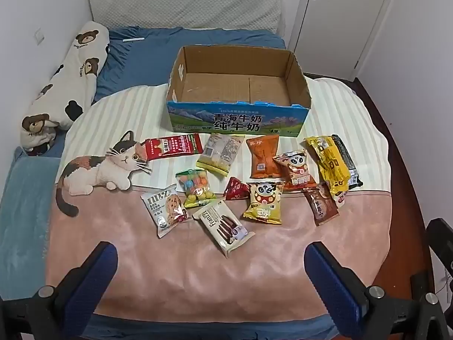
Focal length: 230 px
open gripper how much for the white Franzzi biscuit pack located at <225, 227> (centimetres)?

7.5

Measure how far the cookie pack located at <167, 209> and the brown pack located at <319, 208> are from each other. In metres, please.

0.379

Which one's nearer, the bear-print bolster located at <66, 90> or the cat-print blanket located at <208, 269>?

cat-print blanket

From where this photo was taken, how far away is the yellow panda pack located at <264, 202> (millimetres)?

532

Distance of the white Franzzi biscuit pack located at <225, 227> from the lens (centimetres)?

50.5

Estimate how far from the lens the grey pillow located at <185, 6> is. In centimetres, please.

132.1

